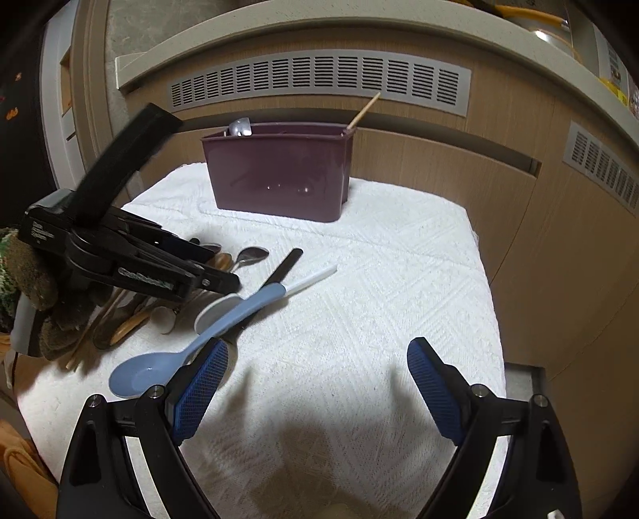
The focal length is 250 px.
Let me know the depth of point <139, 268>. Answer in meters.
The depth is 0.108 m.
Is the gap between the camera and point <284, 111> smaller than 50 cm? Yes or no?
Yes
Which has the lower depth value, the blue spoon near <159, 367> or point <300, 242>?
That's the blue spoon near <159, 367>.
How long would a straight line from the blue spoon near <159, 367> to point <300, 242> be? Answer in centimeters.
Somewhere around 18.2 cm.
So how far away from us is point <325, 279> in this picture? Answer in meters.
Close to 0.219 m.
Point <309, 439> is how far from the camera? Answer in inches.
I'd estimate 4.7 in.
